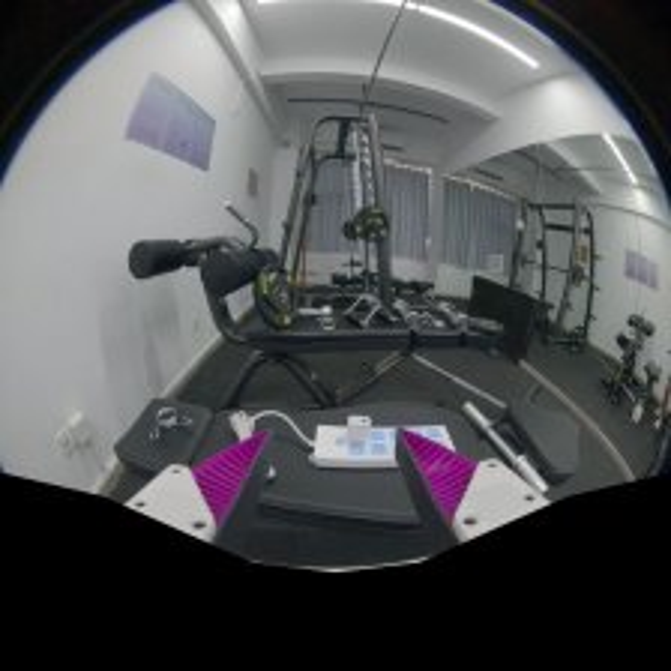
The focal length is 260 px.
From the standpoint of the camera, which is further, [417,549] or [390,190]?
[390,190]

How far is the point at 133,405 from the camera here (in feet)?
3.161

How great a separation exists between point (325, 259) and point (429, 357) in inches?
113.97

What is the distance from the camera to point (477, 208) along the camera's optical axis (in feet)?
13.867

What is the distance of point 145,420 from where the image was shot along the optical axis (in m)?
0.512

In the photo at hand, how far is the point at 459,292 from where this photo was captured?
484.6cm

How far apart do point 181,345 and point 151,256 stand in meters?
0.970

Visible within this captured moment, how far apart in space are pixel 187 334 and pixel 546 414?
78.12 inches

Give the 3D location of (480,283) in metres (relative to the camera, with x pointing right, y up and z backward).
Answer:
(1.822, 0.647, -2.895)

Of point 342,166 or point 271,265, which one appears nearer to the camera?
point 271,265

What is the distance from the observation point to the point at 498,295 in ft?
8.264

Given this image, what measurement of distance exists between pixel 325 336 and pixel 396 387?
3.240 ft

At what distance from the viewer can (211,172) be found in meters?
1.506

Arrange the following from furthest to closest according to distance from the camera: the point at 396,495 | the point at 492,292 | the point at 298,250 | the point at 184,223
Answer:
1. the point at 298,250
2. the point at 492,292
3. the point at 184,223
4. the point at 396,495

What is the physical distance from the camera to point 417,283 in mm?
2942

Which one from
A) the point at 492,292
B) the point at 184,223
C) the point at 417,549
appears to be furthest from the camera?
the point at 492,292

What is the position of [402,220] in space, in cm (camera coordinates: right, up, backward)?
(121.1, 206.5, -431.6)

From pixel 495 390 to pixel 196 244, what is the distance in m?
2.154

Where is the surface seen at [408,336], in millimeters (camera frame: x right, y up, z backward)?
(300, -10, -1050)

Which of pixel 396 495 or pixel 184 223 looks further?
pixel 184 223

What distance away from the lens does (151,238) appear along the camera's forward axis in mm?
1020

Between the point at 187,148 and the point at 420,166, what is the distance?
4138mm

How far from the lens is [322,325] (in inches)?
40.47
